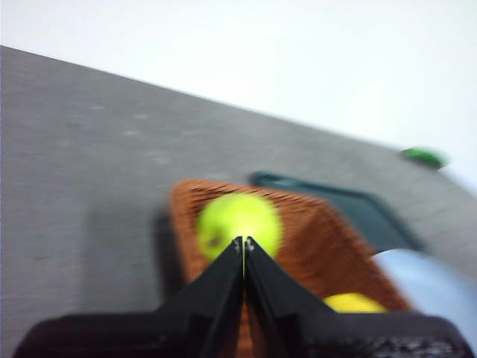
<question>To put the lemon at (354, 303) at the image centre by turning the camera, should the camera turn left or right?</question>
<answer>right</answer>
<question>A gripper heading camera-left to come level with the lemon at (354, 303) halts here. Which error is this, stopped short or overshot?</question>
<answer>overshot</answer>
